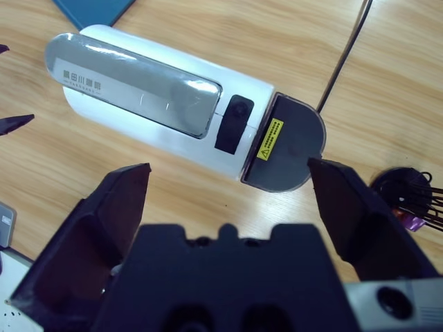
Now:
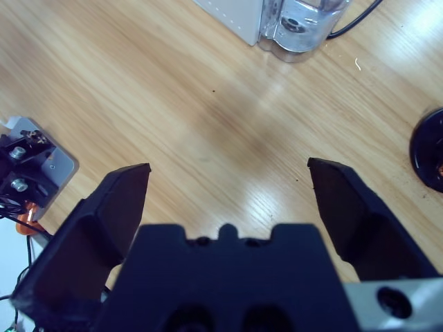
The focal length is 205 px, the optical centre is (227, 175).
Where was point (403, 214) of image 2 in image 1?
hidden
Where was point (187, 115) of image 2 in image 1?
[215, 226]
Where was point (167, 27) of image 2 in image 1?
[183, 174]
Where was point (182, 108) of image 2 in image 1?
[210, 222]
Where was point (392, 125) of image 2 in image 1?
hidden
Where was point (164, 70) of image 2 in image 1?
[190, 202]
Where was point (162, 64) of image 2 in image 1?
[188, 199]
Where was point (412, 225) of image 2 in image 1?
hidden
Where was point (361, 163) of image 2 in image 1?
hidden
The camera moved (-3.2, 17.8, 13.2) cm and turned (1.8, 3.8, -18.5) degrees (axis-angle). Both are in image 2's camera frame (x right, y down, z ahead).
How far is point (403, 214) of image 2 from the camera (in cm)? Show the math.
In image 1: hidden, so can't triangulate
Depth ≈ 26.3 cm
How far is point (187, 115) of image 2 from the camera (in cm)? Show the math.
In image 1: (215, 226)
Lens distortion: small
Corrected for the turn = (215, 226) rotated by (-1.8, -3.8, 18.5) degrees = (184, 224)
Parallax in y = 224 − 115 = 109 px
Pixels from centre = 224 − 175 = 49 px
Depth = (focal length × move down − pixels from centre × move ahead) / parallax = (205 × 17.8 − 49 × 13.2) / 109 = (3649 − 646.8) / 109 = 3002.2 / 109 = 27.5 cm
